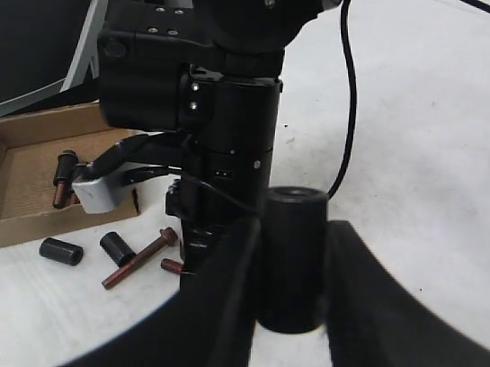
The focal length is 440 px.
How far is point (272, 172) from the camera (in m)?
0.502
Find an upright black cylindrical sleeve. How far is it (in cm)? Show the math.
Position in the image: (292, 273)
Opposite edges: (287, 334), (295, 187)
Apparent size = sqrt((295 - 287)**2 + (334 - 187)**2) = 147 px
Actual size ~ 3.5 cm
Depth = focal length * actual size / apparent size = 440 * 3.5 / 147 = 10.5 cm
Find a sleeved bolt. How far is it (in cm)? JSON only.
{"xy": [63, 176], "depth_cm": 47.2}
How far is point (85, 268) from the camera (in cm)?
40.7
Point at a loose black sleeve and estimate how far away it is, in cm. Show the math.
Position in the image: (61, 251)
Opposite edges: (41, 245), (82, 258)
Apparent size = sqrt((82 - 41)**2 + (258 - 245)**2) = 43 px
Actual size ~ 3.8 cm
Depth = focal length * actual size / apparent size = 440 * 3.8 / 43 = 38.9 cm
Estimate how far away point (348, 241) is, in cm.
10.1
